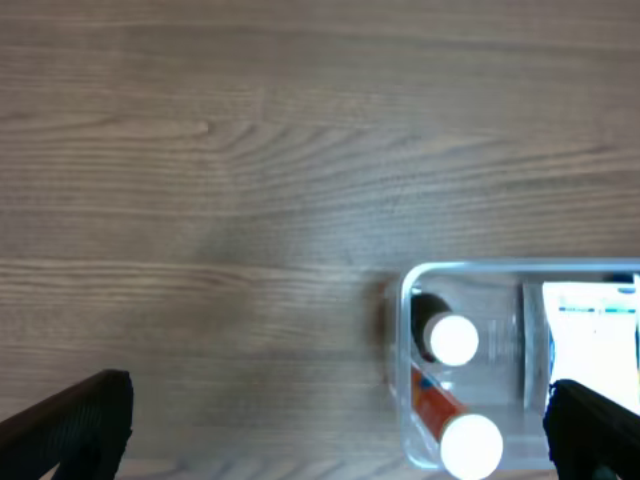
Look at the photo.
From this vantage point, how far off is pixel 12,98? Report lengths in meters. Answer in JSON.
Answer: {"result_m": 0.371}
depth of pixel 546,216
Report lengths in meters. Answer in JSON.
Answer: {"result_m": 0.382}
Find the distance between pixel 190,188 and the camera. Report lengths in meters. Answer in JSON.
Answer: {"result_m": 0.371}
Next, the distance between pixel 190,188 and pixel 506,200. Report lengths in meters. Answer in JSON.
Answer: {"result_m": 0.277}
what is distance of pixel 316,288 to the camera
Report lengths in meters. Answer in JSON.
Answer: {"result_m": 0.369}
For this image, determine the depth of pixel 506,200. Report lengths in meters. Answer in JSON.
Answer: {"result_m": 0.382}
